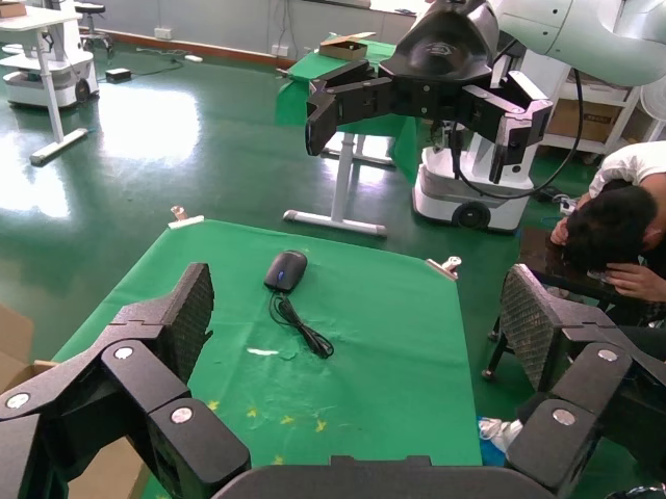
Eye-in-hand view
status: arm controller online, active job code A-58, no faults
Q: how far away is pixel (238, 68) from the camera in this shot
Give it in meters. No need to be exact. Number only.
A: 4.8
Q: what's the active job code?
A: it's A-58
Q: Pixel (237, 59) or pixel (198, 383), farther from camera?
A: pixel (237, 59)
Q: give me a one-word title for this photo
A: robotics
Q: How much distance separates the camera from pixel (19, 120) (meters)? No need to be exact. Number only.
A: 3.1
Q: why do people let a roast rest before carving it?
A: resting lets the juices settle back into the meat so fewer run out when you cut it.
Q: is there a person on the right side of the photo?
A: yes, someone with dark hair is leaning forward on the right.
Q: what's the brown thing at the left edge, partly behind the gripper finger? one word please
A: box
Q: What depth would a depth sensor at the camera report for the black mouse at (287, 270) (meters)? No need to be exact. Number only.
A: 0.9
